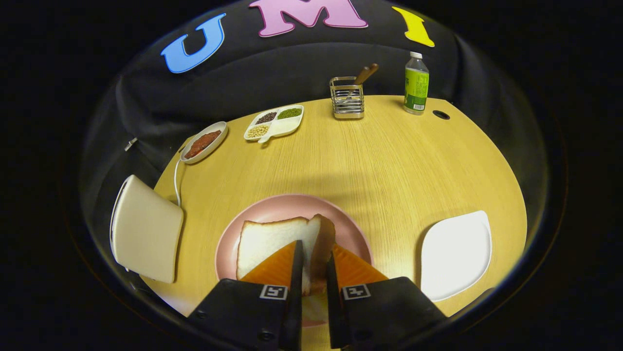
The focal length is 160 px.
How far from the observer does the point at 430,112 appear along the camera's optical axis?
0.329 metres

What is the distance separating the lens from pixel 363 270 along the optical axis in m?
0.091

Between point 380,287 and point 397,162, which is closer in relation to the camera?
point 380,287

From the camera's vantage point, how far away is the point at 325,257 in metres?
0.115

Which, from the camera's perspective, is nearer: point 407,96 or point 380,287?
point 380,287

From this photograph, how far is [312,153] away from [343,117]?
141 millimetres

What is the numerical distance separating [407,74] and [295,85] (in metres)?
0.361

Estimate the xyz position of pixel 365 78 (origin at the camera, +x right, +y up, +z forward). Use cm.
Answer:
(9.9, 23.3, 24.0)

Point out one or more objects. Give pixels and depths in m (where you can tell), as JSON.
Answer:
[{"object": "cream-white toaster", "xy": [145, 229]}, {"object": "wire utensil holder", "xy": [347, 98]}, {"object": "light wooden table", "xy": [380, 160], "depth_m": 0.253}, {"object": "white divided dish", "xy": [274, 123], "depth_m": 0.377}, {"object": "green-labelled bottle", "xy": [416, 83], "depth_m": 0.247}, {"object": "white leaf-shaped tray", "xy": [455, 253]}]

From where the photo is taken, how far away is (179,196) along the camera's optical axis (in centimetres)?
28.6

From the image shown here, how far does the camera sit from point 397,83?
16.52 inches

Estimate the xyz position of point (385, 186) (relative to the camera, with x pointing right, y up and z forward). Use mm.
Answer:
(103, -9, 219)

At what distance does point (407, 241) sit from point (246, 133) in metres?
0.430

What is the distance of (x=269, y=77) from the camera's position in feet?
1.348

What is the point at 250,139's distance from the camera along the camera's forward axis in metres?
0.351

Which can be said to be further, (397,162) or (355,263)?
(397,162)

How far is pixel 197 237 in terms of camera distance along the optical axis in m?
0.211

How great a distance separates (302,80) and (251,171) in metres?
0.403
